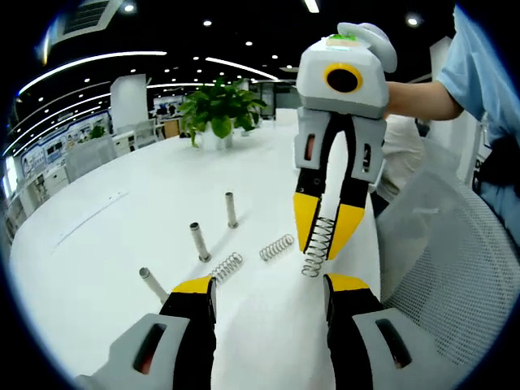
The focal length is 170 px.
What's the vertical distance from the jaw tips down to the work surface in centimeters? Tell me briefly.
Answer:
The tool tip's height over the work surface is 7.4 cm.
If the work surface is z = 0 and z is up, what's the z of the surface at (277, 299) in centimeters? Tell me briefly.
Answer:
The surface at (277, 299) is 0.0 cm above the work surface.
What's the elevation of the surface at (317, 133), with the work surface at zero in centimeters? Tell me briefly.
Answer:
Relative to the work surface, the height of the surface at (317, 133) is 16.1 cm.
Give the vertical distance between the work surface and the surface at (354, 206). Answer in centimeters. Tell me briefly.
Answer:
Relative to the work surface, the height of the surface at (354, 206) is 11.6 cm.
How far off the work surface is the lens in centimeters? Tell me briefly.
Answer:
The lens's height over the work surface is 18.3 cm.
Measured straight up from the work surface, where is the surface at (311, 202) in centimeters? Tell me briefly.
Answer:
The surface at (311, 202) is 11.1 cm above the work surface.
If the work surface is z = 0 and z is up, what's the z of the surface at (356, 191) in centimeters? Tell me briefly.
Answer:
Relative to the work surface, the height of the surface at (356, 191) is 12.5 cm.
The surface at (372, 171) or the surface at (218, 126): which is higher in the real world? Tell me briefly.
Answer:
The one that's higher is the surface at (372, 171).
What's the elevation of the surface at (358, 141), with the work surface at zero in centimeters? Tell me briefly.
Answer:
The surface at (358, 141) is 16.1 cm above the work surface.
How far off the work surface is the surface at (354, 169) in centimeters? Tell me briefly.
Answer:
The surface at (354, 169) is 13.9 cm above the work surface.
